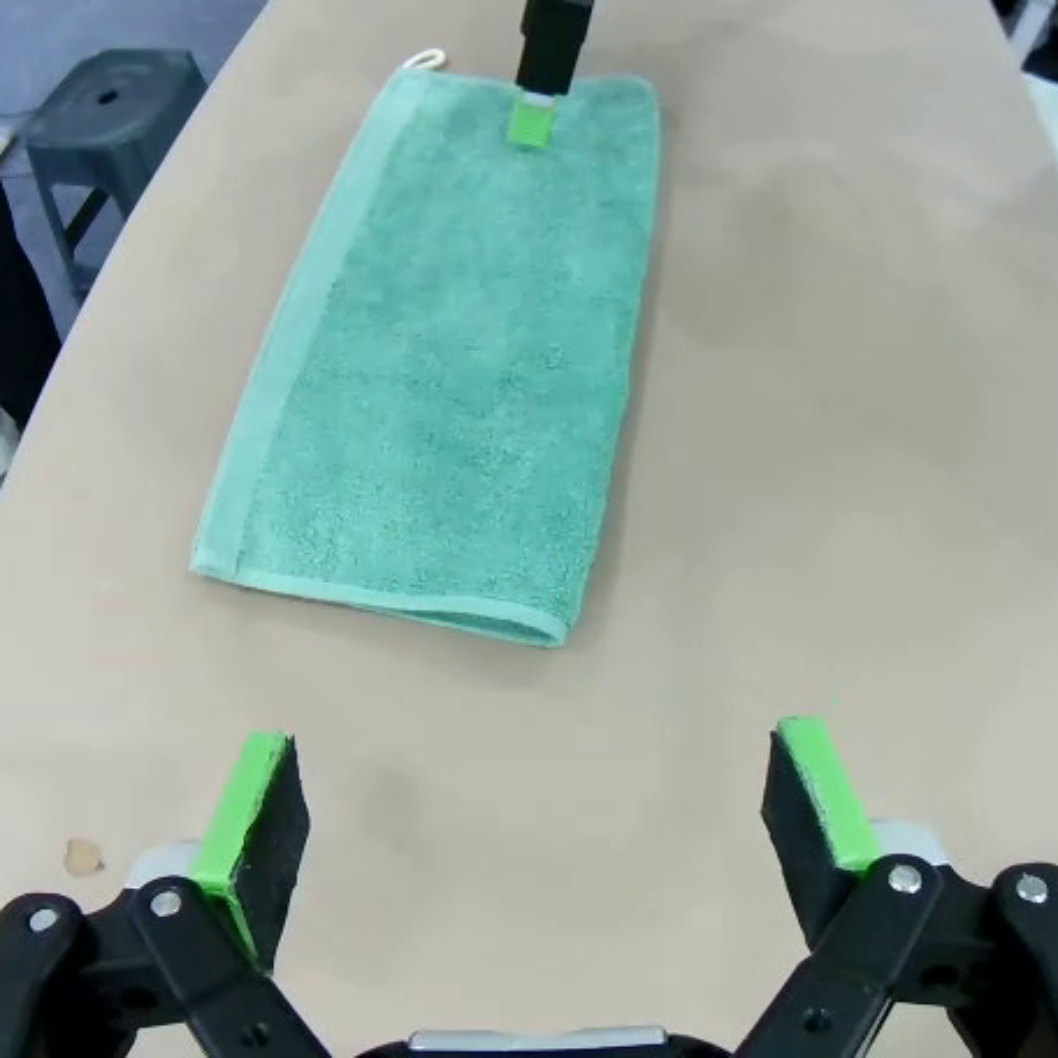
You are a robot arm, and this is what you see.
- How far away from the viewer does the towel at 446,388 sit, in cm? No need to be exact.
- About 39 cm.
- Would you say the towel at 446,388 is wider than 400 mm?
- No.
